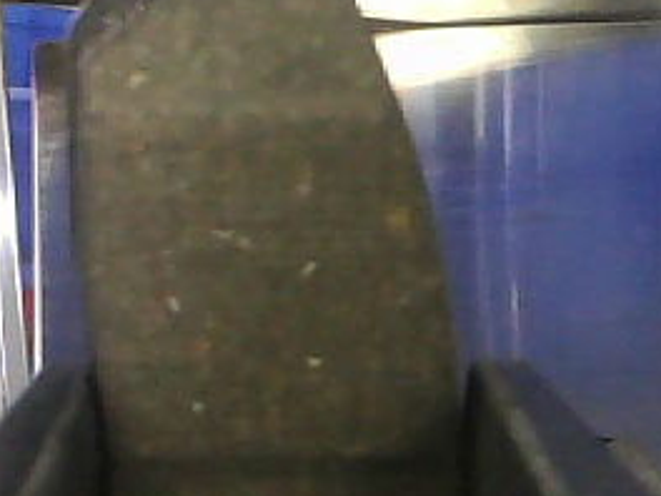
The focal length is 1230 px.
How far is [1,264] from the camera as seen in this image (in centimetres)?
66.4

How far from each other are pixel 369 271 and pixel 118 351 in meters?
0.023

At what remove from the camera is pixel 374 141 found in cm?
10.9

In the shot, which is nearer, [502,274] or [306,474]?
[306,474]

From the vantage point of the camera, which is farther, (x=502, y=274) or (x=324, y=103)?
(x=502, y=274)

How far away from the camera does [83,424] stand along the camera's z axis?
0.105m

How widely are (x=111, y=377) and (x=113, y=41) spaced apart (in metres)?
0.030

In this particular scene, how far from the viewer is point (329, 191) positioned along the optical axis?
10.9 cm

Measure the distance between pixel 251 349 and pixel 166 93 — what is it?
0.024 m

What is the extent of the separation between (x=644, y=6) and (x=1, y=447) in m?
0.634

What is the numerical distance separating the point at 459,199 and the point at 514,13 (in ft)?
0.567

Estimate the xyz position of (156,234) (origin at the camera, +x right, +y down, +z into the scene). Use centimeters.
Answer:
(-1.5, -0.1, 10.7)

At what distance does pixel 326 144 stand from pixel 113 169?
0.019 m

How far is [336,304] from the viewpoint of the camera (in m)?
0.110

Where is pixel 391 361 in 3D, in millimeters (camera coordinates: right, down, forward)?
(5, 10, 112)

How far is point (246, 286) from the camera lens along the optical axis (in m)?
0.108

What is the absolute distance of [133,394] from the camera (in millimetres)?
110

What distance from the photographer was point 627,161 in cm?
56.6

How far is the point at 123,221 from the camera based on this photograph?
0.352 ft

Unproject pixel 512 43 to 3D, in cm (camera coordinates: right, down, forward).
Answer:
(9.4, -10.6, 64.1)
